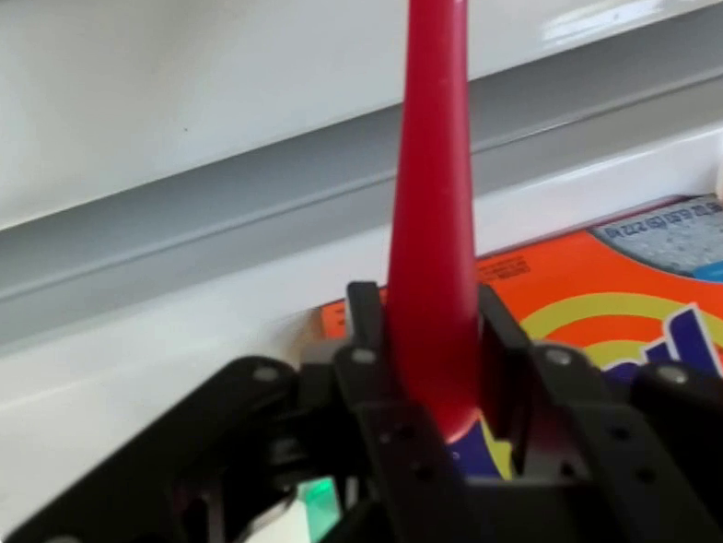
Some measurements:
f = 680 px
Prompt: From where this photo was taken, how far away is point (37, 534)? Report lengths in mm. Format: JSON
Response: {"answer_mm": 81}

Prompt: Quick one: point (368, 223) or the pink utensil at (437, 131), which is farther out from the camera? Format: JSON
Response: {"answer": "point (368, 223)"}

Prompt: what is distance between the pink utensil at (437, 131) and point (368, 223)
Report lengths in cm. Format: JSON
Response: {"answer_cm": 18.3}

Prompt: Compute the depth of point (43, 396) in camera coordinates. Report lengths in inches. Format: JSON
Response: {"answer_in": 13.4}

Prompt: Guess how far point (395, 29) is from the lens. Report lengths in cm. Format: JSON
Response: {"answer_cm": 25.6}

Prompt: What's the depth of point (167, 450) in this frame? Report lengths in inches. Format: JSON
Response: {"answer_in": 3.8}

